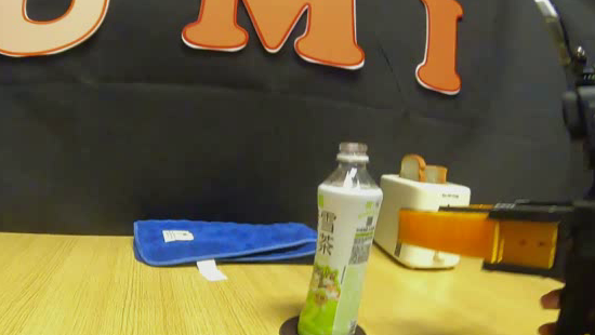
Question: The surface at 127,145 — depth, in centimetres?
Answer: Somewhere near 58.6 cm.

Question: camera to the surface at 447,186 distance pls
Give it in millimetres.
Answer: Roughly 579 mm from the viewpoint.

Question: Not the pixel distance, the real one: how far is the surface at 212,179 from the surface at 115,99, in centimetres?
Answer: It's about 25.7 cm.

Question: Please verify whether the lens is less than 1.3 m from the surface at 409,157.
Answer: Yes.

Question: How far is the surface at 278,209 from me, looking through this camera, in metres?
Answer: The depth is 0.704 m.

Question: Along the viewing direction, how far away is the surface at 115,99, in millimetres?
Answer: The surface at 115,99 sits about 565 mm away.

